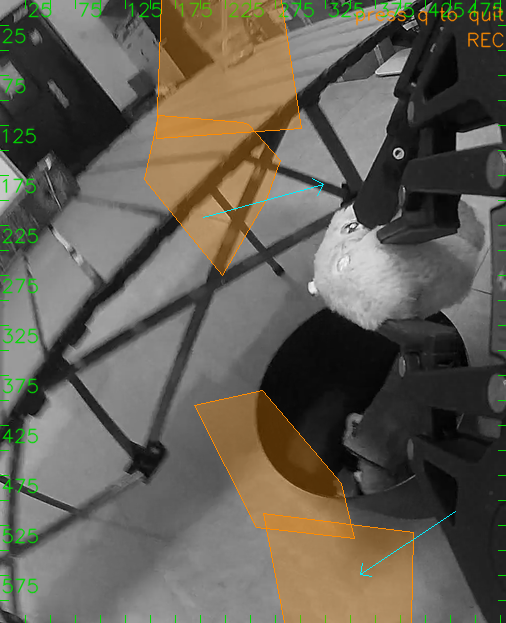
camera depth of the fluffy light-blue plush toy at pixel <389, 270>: 5.2in
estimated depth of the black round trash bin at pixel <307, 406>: 17.8in
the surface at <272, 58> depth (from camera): 15.9in
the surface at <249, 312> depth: 36.8in
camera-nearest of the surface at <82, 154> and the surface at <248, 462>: the surface at <248, 462>
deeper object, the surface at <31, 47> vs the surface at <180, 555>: the surface at <31, 47>
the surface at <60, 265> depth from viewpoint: 12.6in
